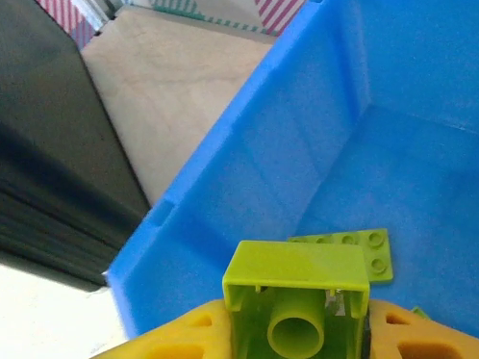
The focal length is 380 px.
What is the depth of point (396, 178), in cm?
25.6
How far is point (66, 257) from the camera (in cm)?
21.1
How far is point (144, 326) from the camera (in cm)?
16.0
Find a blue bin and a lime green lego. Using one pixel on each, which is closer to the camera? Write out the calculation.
Blue bin: pixel (426, 105), depth ≈ 25.3 cm
Lime green lego: pixel (295, 296), depth ≈ 8.4 cm
Comparison: 8.4 < 25.3
Closer to the camera: lime green lego
